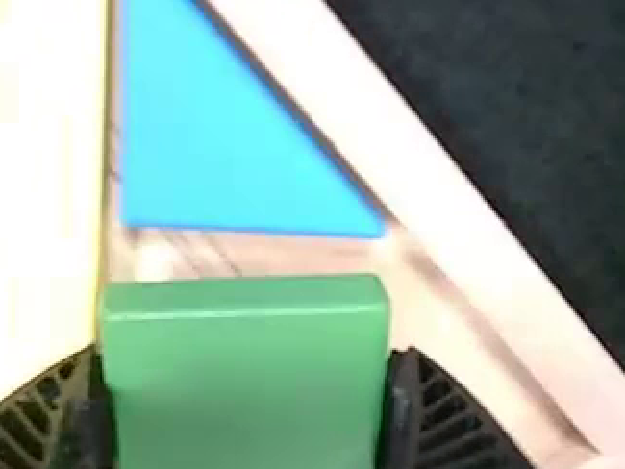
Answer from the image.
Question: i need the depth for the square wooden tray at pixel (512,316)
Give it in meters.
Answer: 0.133 meters

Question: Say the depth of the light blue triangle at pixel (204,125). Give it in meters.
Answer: 0.113 meters

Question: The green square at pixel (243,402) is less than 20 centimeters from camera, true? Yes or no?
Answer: Yes

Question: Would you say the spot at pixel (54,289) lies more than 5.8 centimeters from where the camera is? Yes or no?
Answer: Yes

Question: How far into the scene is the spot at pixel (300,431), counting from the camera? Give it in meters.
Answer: 0.118 meters

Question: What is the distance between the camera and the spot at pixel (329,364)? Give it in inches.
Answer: 4.5 inches

